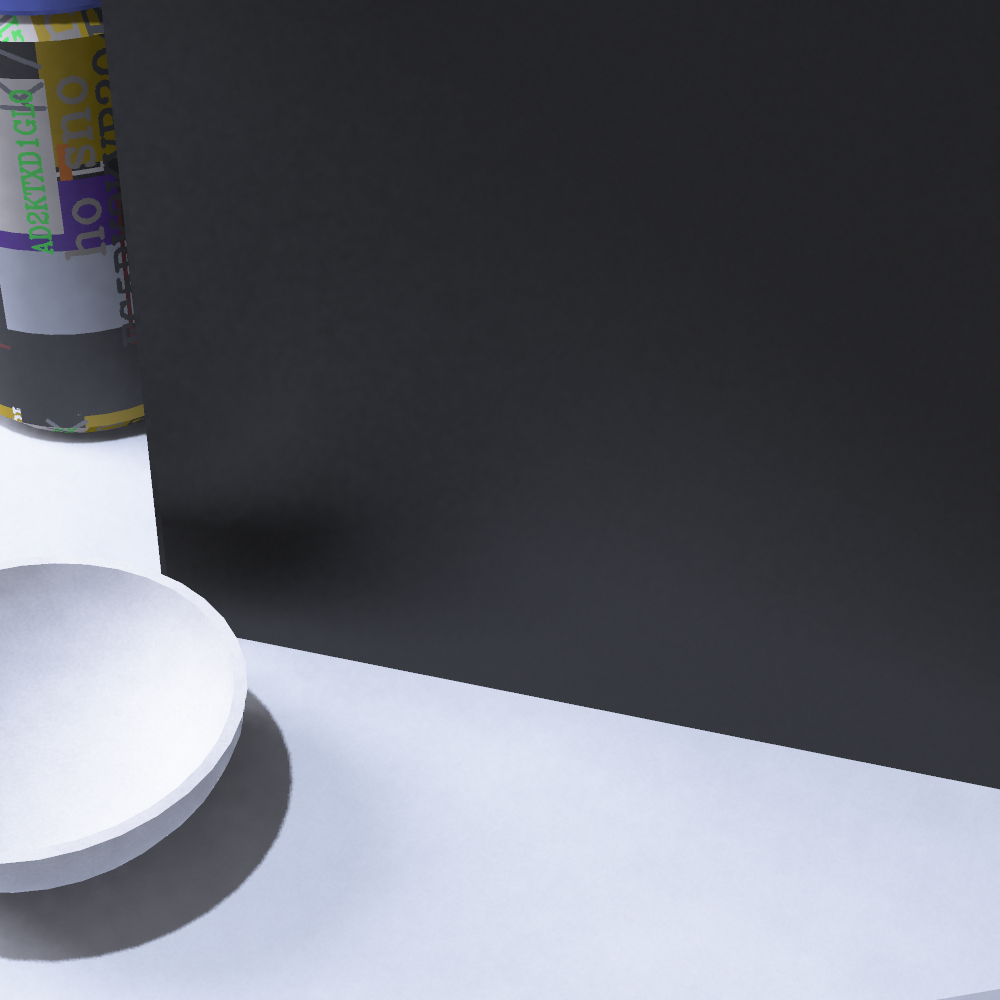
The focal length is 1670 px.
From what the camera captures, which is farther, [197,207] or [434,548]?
[434,548]

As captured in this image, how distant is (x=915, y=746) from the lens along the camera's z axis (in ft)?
1.341

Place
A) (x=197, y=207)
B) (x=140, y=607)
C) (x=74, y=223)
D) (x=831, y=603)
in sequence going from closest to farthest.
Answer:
(x=197, y=207) → (x=831, y=603) → (x=140, y=607) → (x=74, y=223)

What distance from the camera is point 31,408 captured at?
1.635ft

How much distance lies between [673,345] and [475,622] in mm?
99

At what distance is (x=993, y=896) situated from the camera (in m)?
0.384

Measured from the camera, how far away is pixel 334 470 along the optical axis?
15.72 inches

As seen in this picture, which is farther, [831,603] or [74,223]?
[74,223]

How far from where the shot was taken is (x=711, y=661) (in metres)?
0.408

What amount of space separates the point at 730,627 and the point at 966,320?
0.327 feet

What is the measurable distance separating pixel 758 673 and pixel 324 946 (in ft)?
0.402

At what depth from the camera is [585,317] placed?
35.8 cm

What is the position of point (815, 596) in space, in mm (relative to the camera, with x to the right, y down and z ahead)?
(73, 22, 388)

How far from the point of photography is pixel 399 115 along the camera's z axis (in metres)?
0.339

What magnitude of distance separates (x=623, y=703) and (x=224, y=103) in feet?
0.583

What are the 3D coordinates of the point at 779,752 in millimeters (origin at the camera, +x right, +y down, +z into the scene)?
(70, 63, 417)

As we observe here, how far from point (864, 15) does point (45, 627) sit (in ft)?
0.804

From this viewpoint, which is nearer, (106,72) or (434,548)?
(434,548)

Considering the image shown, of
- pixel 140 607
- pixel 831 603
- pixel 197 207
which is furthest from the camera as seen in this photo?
pixel 140 607

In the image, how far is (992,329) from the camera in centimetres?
33.7

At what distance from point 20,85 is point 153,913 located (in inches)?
8.46

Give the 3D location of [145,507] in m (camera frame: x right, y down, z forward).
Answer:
(-0.103, 0.002, 0.483)

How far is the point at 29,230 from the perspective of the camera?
1.510 ft
